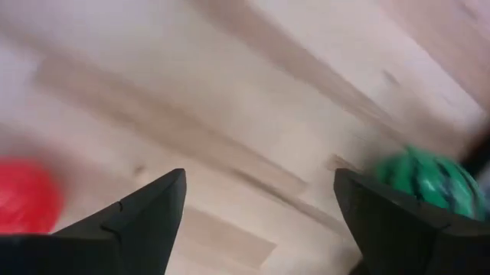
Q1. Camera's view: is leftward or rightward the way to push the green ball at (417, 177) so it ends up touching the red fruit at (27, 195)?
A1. leftward

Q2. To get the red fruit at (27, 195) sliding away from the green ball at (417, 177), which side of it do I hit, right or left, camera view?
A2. right

